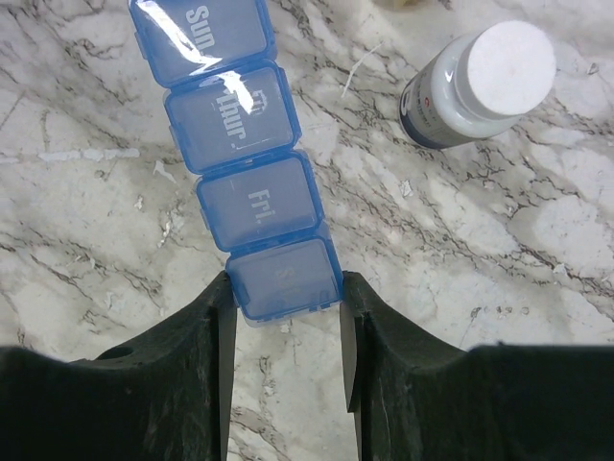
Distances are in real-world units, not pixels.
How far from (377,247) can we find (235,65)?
0.17 metres

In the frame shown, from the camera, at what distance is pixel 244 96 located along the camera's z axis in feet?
0.37

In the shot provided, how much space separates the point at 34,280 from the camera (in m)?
0.24

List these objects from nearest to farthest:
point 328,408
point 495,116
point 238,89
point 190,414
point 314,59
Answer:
point 190,414 < point 238,89 < point 495,116 < point 314,59 < point 328,408

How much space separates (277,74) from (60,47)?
196 millimetres

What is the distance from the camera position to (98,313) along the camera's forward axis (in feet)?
0.82

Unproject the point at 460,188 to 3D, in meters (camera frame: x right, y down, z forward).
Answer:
(0.100, -0.029, 0.249)

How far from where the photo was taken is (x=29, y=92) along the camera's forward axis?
0.23m

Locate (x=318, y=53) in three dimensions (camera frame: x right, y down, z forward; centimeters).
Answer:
(0.6, -11.2, 23.6)

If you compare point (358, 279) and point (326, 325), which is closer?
point (358, 279)

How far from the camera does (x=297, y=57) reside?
235 mm

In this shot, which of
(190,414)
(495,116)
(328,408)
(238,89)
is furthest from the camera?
(328,408)

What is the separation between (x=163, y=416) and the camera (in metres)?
0.07

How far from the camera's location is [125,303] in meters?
0.25

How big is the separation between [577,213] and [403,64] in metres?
0.15

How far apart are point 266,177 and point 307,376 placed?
0.18 m

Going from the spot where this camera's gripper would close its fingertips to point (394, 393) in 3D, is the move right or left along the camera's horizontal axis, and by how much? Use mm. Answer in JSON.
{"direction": "right", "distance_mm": 23}

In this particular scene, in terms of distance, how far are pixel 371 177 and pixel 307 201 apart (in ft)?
0.43

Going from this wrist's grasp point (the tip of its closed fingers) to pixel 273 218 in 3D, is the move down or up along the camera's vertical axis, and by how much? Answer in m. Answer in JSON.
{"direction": "up", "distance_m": 0.023}

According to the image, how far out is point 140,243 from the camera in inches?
9.63

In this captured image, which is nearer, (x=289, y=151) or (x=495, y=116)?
(x=289, y=151)

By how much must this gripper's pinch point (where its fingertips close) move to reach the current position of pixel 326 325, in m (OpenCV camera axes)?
(0.019, 0.044, 0.107)

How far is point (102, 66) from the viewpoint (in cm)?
23.1

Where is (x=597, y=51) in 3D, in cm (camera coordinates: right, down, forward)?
(18.7, -11.7, 24.3)

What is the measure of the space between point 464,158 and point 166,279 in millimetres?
211

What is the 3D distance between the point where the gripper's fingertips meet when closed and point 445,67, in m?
0.12

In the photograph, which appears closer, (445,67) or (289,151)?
(289,151)
